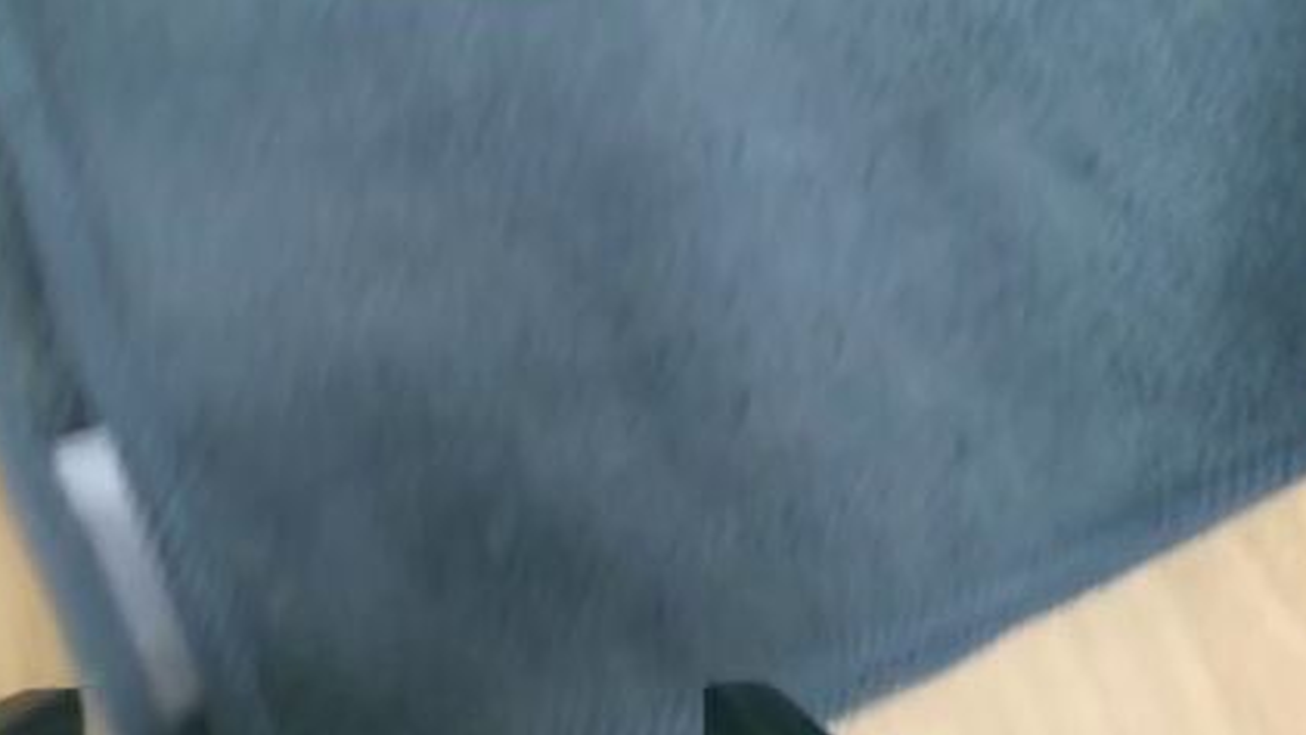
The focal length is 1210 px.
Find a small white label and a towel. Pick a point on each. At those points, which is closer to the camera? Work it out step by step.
Small white label: pixel (122, 572), depth ≈ 13.3 cm
Towel: pixel (690, 162), depth ≈ 15.8 cm
Compare the depths: 13.3 < 15.8
Answer: small white label
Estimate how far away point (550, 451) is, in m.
0.148
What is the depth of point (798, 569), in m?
0.158
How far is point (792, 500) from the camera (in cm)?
15.8
